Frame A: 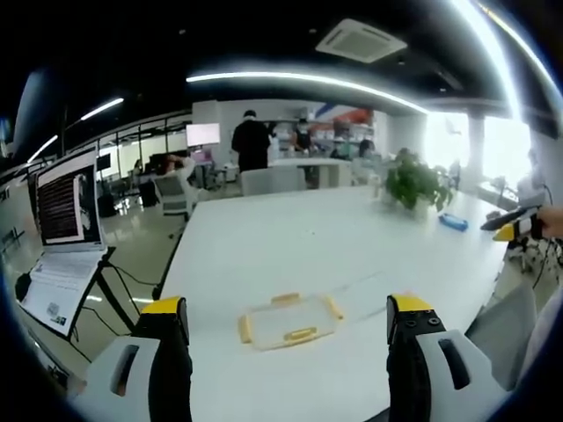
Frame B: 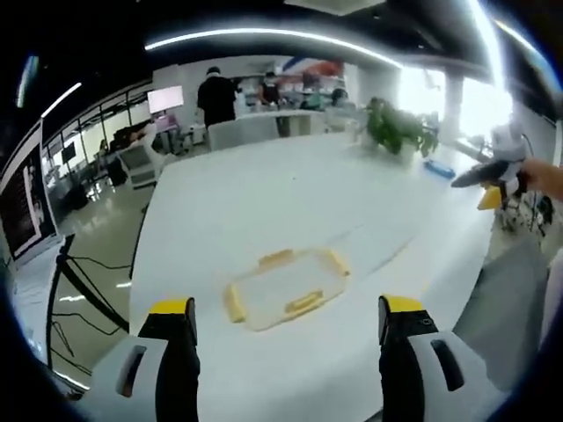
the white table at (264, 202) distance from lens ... 0.50 m
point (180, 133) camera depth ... 3.62 m
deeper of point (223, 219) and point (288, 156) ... point (288, 156)
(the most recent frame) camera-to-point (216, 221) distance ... 0.44 m
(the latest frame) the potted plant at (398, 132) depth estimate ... 0.67 m
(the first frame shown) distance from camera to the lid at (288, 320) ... 0.33 m
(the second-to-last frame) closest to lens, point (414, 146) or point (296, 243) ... point (296, 243)
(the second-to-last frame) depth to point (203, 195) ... 2.30 m
